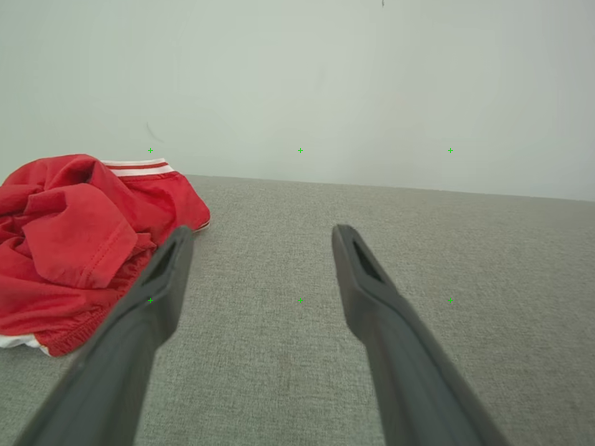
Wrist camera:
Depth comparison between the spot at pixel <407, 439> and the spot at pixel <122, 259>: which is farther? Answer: The spot at pixel <122, 259> lies farther out.
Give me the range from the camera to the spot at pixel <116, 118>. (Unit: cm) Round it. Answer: Somewhere near 59 cm.
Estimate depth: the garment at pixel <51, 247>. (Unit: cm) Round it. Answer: It's 20 cm away.
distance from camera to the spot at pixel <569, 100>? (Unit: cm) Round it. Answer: 59 cm or so.
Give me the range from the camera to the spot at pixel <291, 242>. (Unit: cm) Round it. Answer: Estimated at 33 cm.
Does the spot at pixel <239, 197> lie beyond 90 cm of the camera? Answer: No
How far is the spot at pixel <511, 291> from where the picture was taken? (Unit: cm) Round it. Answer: About 30 cm.
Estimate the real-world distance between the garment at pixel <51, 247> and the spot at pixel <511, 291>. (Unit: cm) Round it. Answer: Around 34 cm, point to point.
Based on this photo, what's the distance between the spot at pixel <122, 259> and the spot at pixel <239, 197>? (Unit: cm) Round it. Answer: 21 cm
